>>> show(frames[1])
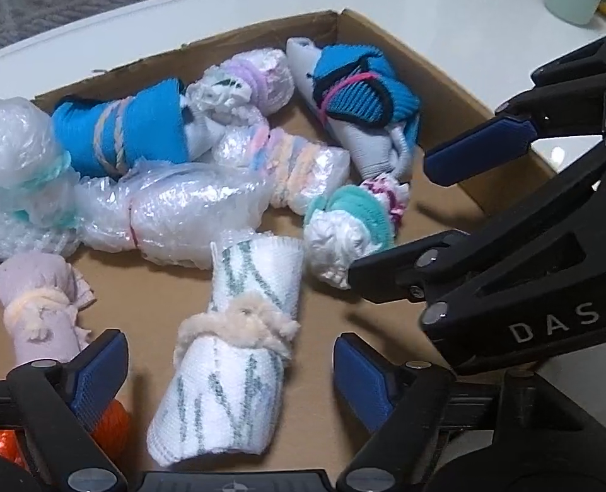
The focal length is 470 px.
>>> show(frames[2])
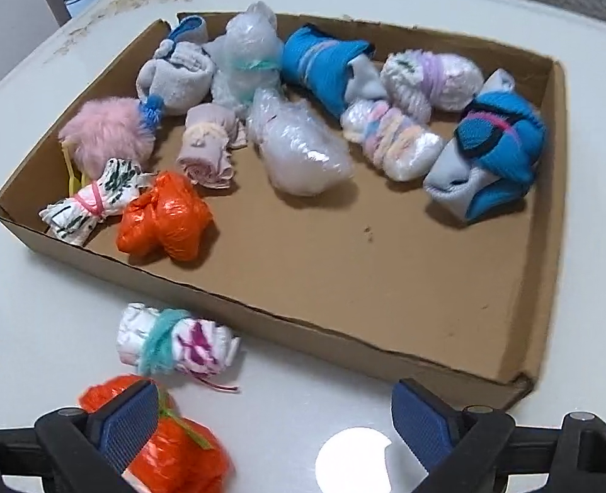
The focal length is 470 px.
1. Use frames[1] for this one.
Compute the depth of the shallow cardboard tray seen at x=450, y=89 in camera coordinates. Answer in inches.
The shallow cardboard tray seen at x=450, y=89 lies at roughly 8.4 inches from the camera.
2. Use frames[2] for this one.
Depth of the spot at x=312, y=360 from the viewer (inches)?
The depth of the spot at x=312, y=360 is 8.5 inches.
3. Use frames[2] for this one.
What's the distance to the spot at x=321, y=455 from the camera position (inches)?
Along the camera's viewing axis, the spot at x=321, y=455 is 7.5 inches out.
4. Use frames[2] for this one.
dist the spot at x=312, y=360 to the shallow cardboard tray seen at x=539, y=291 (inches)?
A string stretched from the spot at x=312, y=360 to the shallow cardboard tray seen at x=539, y=291 would measure 4.3 inches.
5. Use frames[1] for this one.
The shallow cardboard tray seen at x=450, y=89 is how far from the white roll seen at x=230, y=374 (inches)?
The real-world distance between the white roll seen at x=230, y=374 and the shallow cardboard tray seen at x=450, y=89 is approximately 6.6 inches.
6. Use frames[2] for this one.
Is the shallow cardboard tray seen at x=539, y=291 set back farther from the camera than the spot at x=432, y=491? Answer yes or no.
Yes.
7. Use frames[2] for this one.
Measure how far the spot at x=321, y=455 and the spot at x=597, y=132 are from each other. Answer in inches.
Measured point to point, the spot at x=321, y=455 and the spot at x=597, y=132 are 10.9 inches apart.
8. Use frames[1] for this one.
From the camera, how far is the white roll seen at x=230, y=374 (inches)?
By my estimate, the white roll seen at x=230, y=374 is 5.5 inches from the camera.
